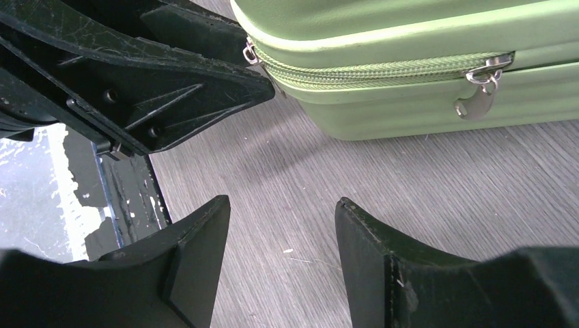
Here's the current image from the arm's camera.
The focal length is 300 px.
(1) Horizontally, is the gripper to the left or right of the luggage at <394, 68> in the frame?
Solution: left
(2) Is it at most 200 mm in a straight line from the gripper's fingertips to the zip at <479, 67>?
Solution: Yes.
